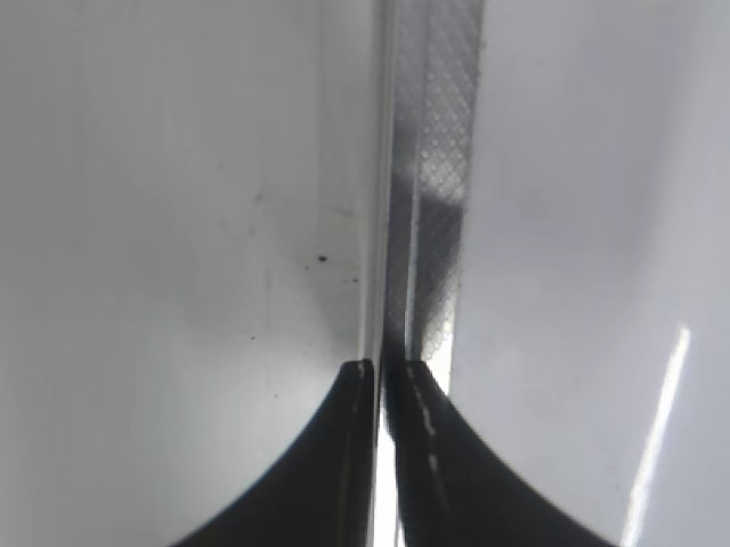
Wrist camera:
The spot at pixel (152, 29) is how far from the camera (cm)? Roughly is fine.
11
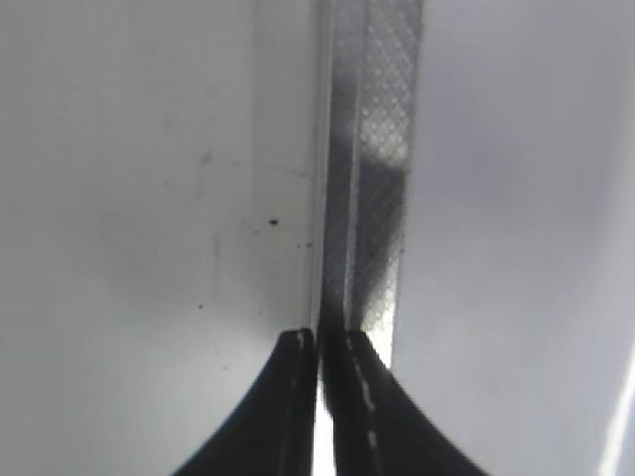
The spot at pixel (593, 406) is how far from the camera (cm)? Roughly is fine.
13
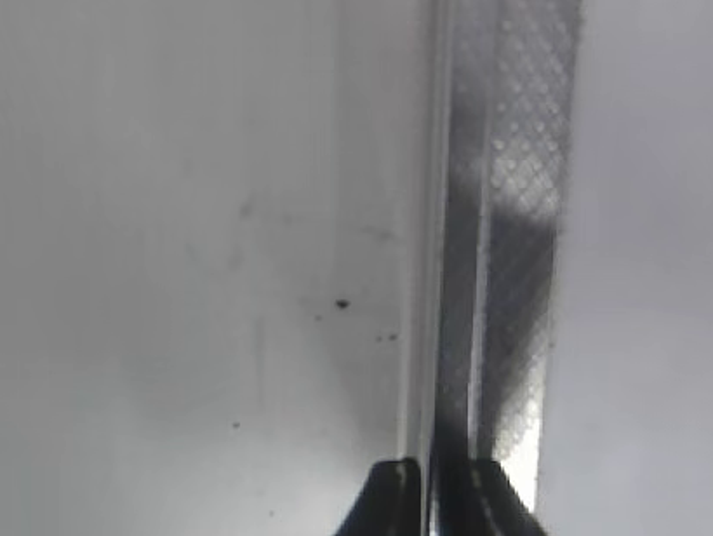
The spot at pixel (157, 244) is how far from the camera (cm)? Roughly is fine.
12
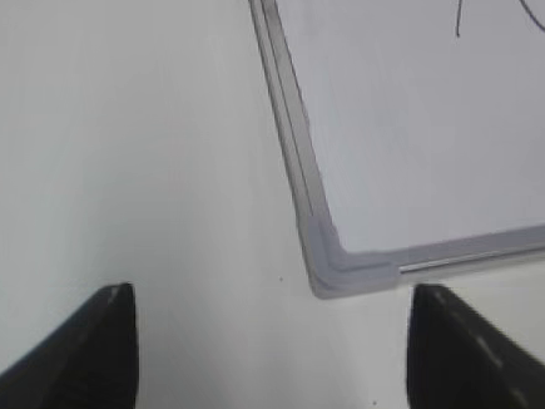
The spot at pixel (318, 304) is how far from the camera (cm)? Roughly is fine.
35
